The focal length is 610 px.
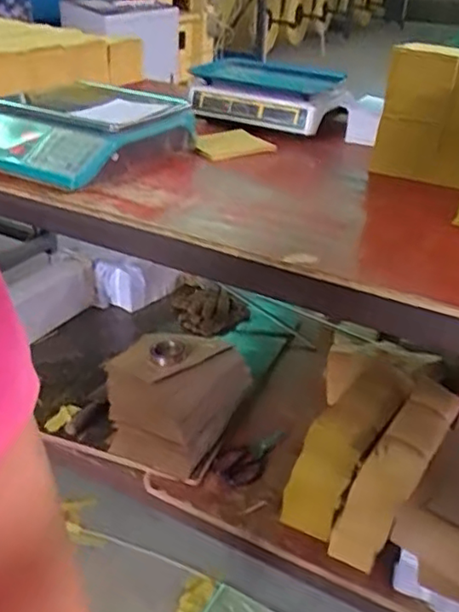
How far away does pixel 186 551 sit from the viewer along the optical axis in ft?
4.573

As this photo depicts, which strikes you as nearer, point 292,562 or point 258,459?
point 292,562

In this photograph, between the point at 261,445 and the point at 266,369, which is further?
the point at 266,369

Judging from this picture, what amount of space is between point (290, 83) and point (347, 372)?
2.157ft

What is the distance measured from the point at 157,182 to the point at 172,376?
0.410 m

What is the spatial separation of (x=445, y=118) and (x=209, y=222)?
1.454ft

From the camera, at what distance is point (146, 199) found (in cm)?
95.1

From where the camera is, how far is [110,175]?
0.976m

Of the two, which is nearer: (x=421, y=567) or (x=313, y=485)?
(x=421, y=567)

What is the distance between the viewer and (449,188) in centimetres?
109.2

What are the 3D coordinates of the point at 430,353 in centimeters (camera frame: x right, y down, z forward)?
(39.3, 9.2, 118.5)

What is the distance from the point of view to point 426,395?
1.062 m

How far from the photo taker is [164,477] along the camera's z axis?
1135mm

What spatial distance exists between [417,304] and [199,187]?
1.469 ft

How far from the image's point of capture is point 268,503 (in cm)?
111.9

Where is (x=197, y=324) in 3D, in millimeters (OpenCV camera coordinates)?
(-83, 47, 1562)

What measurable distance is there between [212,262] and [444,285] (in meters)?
0.312

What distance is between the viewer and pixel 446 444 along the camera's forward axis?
1013 mm

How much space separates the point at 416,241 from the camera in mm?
881

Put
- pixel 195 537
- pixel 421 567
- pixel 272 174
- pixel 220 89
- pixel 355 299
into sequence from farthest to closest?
pixel 195 537 > pixel 220 89 > pixel 272 174 > pixel 421 567 > pixel 355 299

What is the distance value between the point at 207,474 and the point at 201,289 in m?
0.659

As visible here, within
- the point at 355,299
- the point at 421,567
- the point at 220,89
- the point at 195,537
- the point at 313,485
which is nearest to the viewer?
the point at 355,299

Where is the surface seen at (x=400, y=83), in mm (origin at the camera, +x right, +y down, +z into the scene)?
(302, -391, 1051)
